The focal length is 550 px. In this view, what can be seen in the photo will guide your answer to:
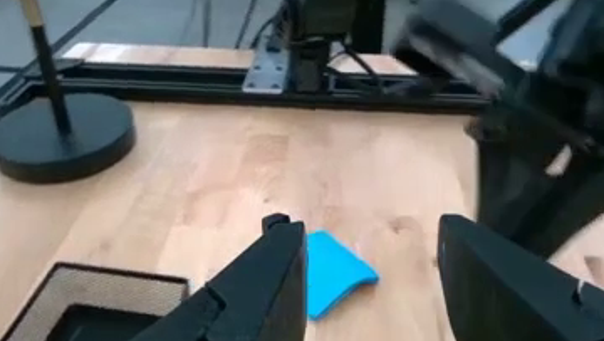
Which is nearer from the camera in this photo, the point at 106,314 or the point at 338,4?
the point at 106,314

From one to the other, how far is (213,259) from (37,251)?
159mm

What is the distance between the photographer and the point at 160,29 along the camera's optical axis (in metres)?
3.281

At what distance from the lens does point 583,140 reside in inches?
8.95

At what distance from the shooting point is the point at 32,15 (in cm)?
54.0

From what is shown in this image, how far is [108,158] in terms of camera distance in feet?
1.963

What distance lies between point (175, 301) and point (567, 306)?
0.366 meters

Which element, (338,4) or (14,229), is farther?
(338,4)

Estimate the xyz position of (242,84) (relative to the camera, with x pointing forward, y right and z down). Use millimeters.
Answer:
(737, -80, -117)

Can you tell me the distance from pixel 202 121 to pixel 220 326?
63.4cm

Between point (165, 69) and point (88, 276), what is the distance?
413 mm

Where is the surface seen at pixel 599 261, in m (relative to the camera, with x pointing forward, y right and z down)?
(0.486, 0.270, 0.082)

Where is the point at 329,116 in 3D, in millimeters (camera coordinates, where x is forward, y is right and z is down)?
(693, 36, -69)

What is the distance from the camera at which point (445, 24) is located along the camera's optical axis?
8.69 inches

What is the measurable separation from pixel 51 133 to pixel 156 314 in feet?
0.970

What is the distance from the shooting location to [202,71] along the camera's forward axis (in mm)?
759

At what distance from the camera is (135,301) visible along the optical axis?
41.6 cm

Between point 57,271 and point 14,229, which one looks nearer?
point 57,271

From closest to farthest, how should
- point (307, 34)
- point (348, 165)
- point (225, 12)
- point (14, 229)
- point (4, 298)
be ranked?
point (4, 298) < point (14, 229) < point (348, 165) < point (307, 34) < point (225, 12)

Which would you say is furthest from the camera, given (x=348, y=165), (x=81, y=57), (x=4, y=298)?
(x=81, y=57)

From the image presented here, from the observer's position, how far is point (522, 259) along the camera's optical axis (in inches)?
3.24

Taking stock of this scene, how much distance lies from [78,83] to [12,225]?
271 millimetres

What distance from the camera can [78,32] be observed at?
321.5 centimetres
